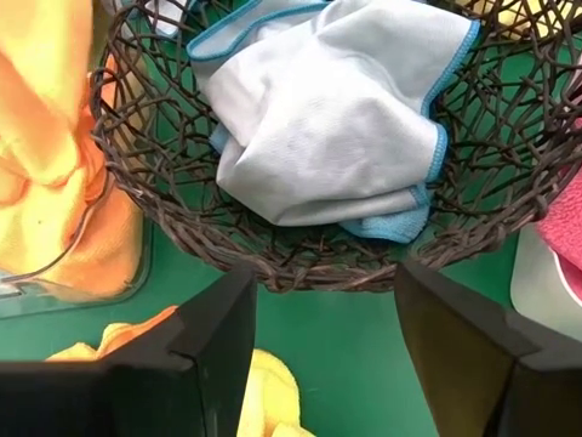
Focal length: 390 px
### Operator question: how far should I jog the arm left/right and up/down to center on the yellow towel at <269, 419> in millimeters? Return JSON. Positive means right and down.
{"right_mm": -20, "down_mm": 122}

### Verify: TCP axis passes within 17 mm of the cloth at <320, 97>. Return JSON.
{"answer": false}

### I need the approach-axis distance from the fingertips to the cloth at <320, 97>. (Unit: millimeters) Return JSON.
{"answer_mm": 160}

